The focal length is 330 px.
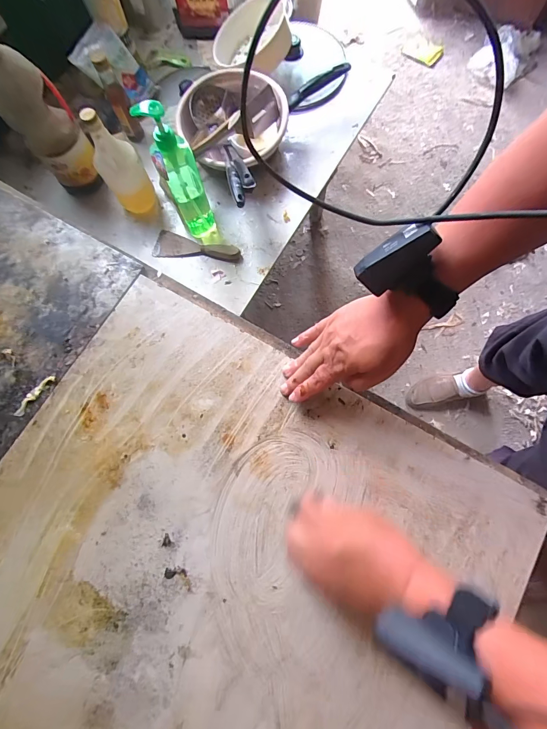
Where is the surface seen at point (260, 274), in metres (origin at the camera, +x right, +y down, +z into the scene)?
(-0.028, -0.194, 0.724)

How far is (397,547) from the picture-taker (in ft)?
0.964

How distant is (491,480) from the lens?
0.393 m

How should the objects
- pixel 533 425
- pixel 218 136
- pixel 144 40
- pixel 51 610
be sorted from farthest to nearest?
pixel 533 425 → pixel 144 40 → pixel 218 136 → pixel 51 610

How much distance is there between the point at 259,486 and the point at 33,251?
0.468 meters

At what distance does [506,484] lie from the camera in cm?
39.2

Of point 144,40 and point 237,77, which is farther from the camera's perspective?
point 144,40

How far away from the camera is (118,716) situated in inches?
13.71

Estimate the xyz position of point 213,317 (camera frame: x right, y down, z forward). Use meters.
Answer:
(-0.082, -0.064, 0.457)

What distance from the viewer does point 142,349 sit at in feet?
1.476

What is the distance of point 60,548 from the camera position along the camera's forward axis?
39.0cm

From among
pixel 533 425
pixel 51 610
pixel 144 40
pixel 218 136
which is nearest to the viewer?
pixel 51 610

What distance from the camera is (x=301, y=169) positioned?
804 millimetres

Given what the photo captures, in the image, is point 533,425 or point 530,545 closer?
point 530,545

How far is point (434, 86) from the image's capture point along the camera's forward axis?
1.311m

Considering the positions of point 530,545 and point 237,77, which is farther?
point 237,77

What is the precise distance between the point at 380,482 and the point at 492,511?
0.129 meters

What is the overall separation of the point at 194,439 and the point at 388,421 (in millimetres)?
241

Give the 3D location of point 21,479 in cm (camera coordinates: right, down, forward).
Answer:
(-30.9, 14.1, 41.1)

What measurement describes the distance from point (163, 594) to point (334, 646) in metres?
0.195

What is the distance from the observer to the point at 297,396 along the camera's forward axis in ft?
1.322

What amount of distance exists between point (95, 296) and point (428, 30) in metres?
1.732

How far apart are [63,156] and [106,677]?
2.929 ft
